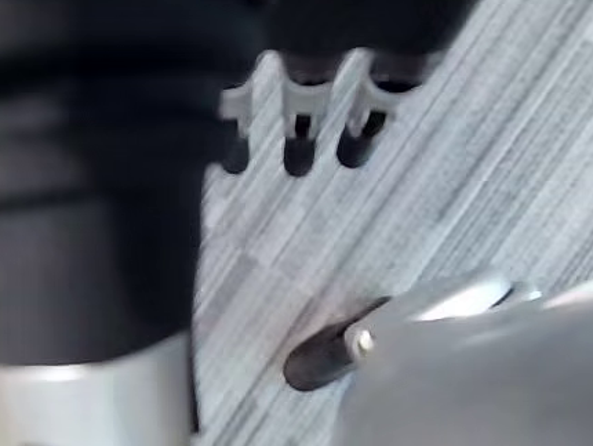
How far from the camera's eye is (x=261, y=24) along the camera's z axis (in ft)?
0.199

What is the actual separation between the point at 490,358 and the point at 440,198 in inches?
18.42

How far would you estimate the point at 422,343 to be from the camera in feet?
0.741

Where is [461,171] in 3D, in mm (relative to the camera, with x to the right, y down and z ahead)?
(215, -65, 602)

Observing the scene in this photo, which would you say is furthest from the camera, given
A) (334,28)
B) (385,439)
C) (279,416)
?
(279,416)

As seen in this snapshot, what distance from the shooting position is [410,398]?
0.159 meters

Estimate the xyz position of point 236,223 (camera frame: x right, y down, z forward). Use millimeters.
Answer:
(-91, 0, 627)

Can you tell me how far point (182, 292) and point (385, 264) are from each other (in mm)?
537

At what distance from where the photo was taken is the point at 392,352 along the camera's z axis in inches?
9.61

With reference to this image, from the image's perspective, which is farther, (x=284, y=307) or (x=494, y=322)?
(x=284, y=307)

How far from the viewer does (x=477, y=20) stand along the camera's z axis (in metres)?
0.663

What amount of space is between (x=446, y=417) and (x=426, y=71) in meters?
0.104

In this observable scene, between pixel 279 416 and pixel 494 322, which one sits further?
pixel 279 416

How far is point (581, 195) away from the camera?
57.4cm

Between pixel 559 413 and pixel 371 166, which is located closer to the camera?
pixel 559 413

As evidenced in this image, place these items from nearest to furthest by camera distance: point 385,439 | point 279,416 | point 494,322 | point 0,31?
point 0,31
point 385,439
point 494,322
point 279,416

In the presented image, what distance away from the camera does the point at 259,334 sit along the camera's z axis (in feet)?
1.881

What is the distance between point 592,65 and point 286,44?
2.189ft

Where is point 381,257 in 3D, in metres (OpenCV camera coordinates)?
(0.112, 0.048, 0.582)

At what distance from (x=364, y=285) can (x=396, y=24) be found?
50.1 cm

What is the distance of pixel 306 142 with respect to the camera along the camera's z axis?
7.72 inches

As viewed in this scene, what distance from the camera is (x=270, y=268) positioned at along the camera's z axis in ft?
1.964

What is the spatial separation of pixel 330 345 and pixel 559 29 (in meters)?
0.526
